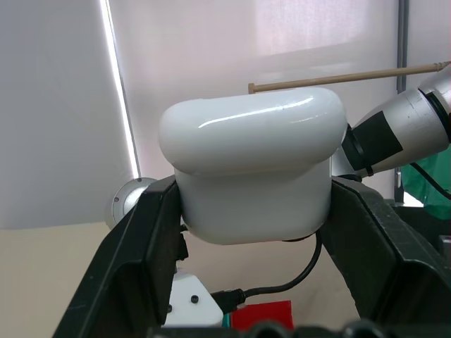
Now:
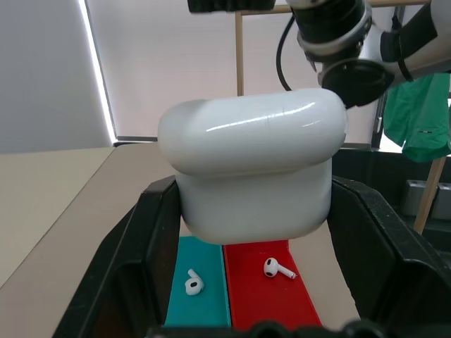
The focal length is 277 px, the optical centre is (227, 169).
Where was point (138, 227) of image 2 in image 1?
on the gripper
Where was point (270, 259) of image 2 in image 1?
hidden
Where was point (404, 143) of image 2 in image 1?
[425, 199]
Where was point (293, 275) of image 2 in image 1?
out of view
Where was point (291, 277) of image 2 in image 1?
out of view
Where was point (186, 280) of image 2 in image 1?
out of view
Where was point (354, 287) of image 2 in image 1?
on the gripper
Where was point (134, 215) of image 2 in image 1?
on the gripper
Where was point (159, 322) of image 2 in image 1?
on the gripper
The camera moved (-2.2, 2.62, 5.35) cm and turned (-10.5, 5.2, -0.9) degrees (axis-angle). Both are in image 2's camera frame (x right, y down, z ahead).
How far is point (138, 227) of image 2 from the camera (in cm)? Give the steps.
Match in image 1: it moves with the camera, so can't triangulate
Depth ~ 6.8 cm
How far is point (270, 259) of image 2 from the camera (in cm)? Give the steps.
Match in image 1: hidden, so can't triangulate
Depth ~ 28.6 cm
